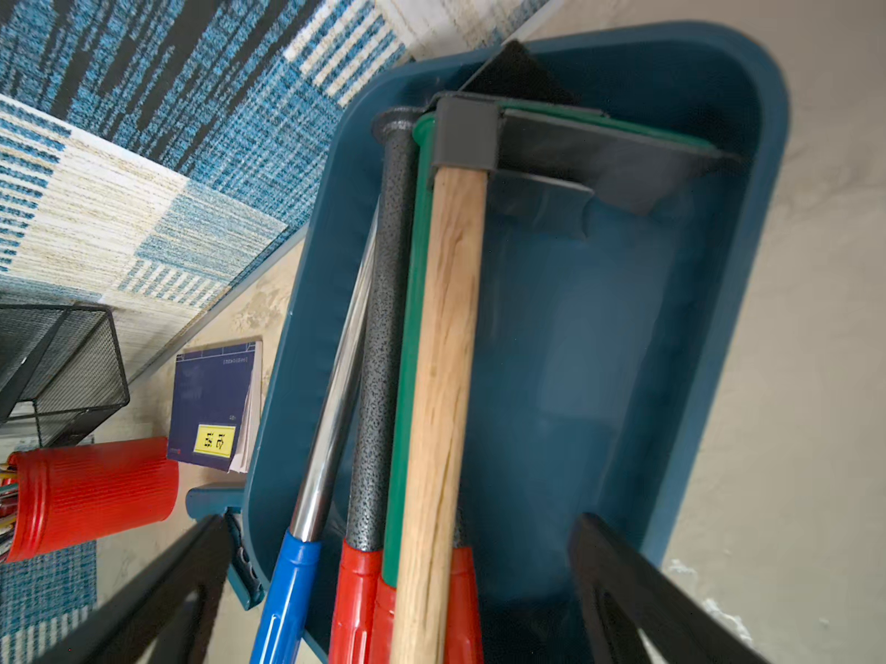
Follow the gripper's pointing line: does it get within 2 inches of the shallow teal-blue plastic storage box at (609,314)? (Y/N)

N

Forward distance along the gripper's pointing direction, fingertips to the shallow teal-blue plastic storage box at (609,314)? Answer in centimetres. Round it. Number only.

14

